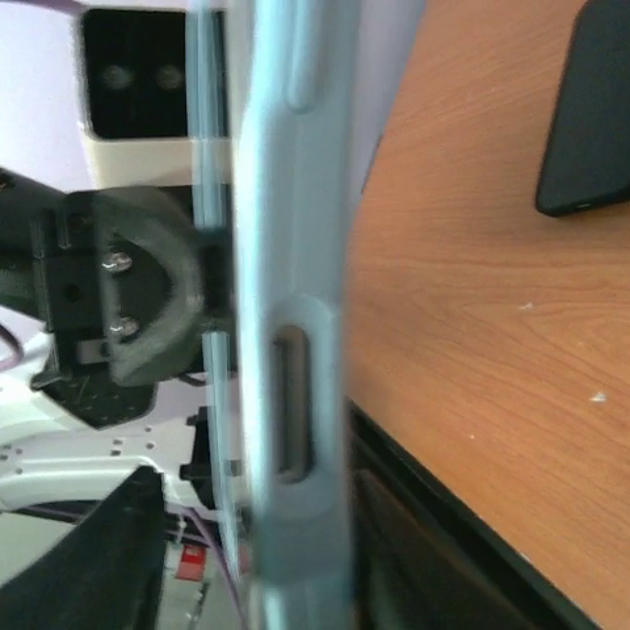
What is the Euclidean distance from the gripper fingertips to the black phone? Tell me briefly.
Measured at the fingertips, my distance to the black phone is 12.0 inches.
